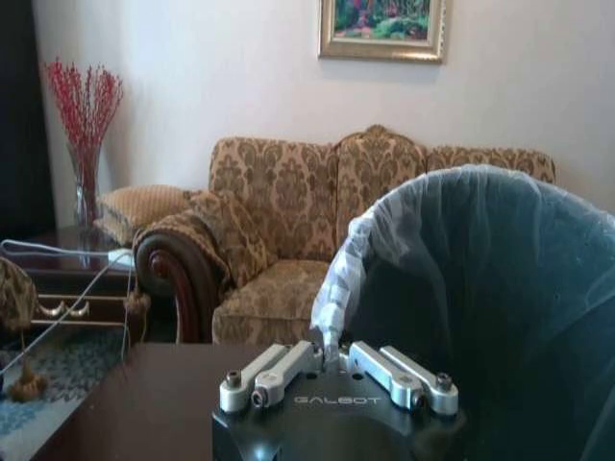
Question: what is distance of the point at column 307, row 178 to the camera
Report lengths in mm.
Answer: 1834 mm or so.

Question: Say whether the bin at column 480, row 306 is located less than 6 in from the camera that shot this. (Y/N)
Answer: N

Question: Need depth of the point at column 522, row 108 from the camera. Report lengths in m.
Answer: Roughly 2.123 m.

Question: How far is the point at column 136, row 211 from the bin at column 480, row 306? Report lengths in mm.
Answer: That's roughly 1719 mm.

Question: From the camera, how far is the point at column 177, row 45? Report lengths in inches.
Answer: 80.3 in or so.

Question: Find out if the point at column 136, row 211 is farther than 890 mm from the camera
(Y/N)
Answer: Y

